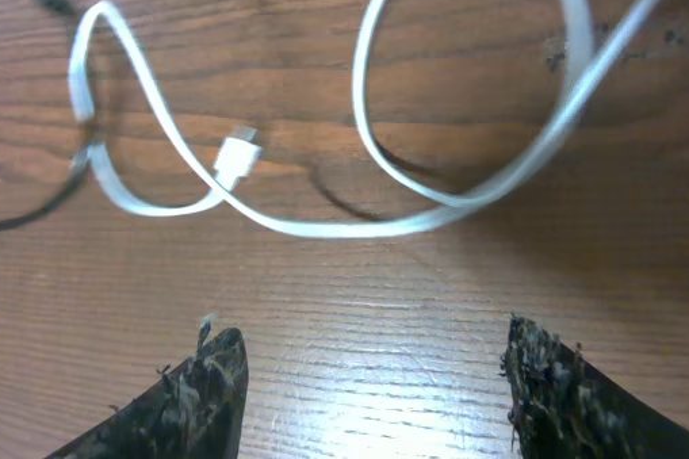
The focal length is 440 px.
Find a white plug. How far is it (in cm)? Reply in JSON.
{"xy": [238, 155], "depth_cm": 20.8}
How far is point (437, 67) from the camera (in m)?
0.183
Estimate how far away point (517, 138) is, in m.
0.170
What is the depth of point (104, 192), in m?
0.231
